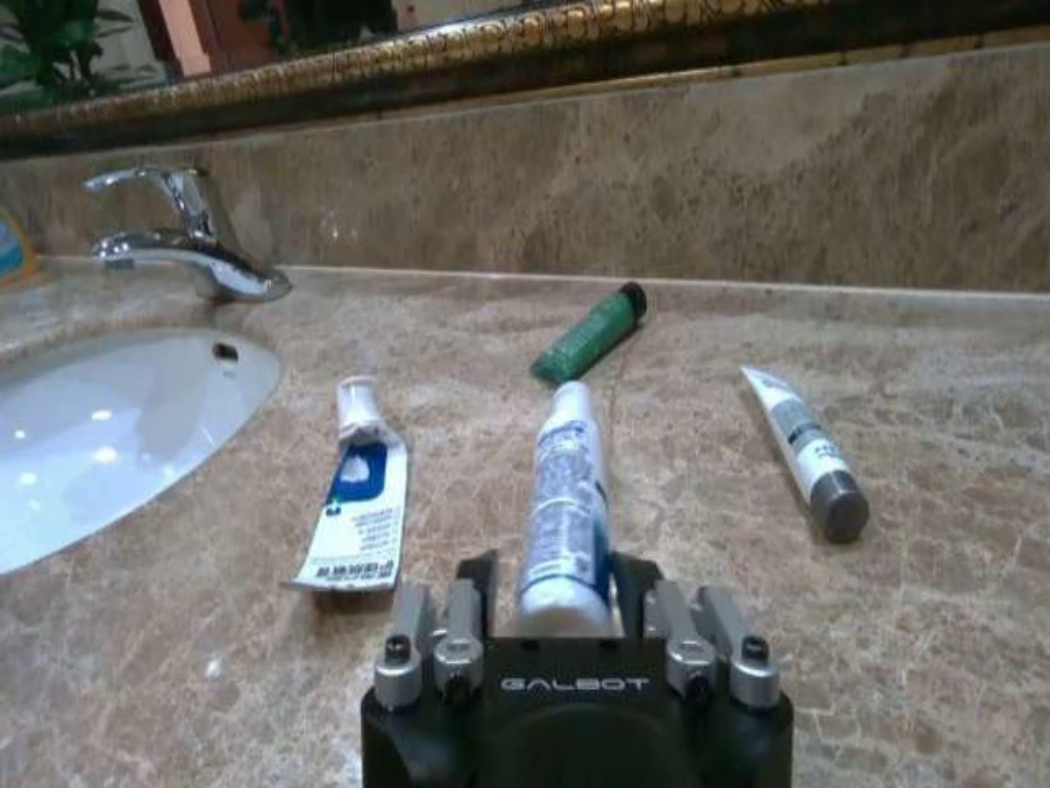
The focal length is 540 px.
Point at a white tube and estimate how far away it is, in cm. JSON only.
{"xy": [832, 496], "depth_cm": 23.8}
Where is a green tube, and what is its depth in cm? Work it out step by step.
Location: (614, 319)
Edges: (545, 378), (643, 292)
Apparent size = sqrt((643 - 545)^2 + (378 - 292)^2) = 130 px
Actual size ≈ 9.9 cm
Distance from the camera = focal length * actual size / apparent size = 540 * 9.9 / 130 = 41.1 cm
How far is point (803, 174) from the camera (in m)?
0.402
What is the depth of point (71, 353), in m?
0.661
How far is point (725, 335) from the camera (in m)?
0.392
